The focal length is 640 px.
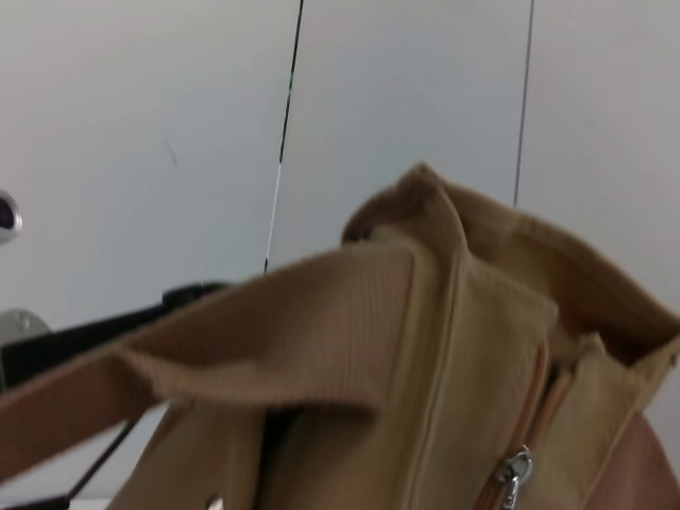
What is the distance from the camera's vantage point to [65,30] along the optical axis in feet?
2.434

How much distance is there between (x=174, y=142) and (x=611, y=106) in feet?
1.694

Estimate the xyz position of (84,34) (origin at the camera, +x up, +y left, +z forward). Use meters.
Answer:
(0.258, 0.305, 0.756)

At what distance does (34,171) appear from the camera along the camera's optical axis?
718mm

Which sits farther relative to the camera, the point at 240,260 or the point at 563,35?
the point at 240,260

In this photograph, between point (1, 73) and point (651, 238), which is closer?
point (651, 238)

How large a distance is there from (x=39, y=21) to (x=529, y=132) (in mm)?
549

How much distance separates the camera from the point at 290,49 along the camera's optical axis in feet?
3.122

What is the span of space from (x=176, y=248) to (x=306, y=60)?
0.340 metres

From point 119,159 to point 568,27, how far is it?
525 mm

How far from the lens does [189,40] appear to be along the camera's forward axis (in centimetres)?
84.3

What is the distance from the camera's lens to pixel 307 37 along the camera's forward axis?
0.954 meters

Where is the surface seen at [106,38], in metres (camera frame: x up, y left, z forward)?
(0.259, 0.286, 0.773)

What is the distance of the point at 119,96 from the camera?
781 mm

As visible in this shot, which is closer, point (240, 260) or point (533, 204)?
point (533, 204)

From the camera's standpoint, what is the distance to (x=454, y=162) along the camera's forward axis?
71.4cm

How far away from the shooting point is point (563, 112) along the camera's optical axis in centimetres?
63.6
